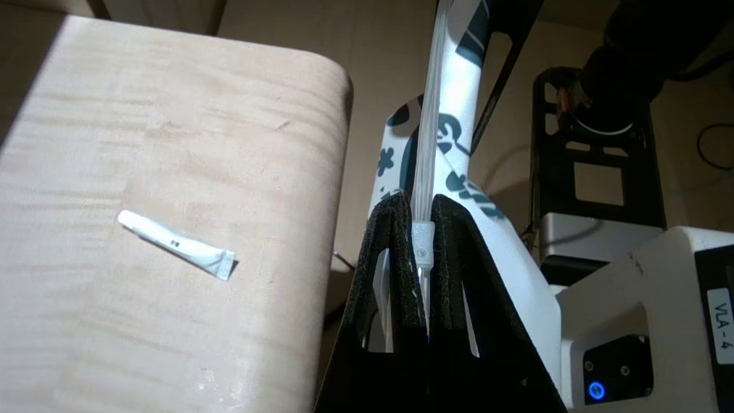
Query: How far away from the viewer does the small white tube at (175,245) sit?
Result: 11 inches or so.
Query: Please determine how far apart the point at (83,76) and the point at (670,290) are.
Result: 16 inches
Query: Find the distance between the point at (574,316) and the camera.
Result: Approximately 16 inches.
Query: Compute the depth of the point at (83,76) in camera coordinates.
Result: Maybe 13 inches.
